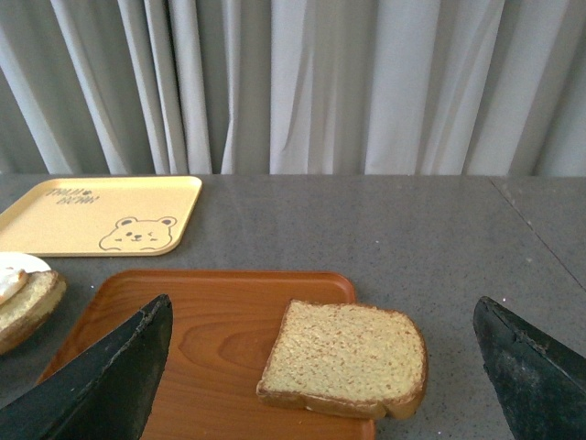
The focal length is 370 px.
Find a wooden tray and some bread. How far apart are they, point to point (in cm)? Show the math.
Wooden tray: at (229, 312), depth: about 41.7 cm
Bread: at (344, 359), depth: about 33.3 cm
Gap across the image: about 12.2 cm
Depth gap = 41.7 - 33.3 = 8.4 cm
Distance = sqrt(gap across the image^2 + depth gap^2) = sqrt(12.2^2 + 8.4^2) = 14.8 cm
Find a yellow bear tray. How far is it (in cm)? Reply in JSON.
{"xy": [88, 215], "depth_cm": 59.5}
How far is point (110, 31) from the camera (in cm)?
59.8
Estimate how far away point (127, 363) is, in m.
0.076
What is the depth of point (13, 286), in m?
0.355
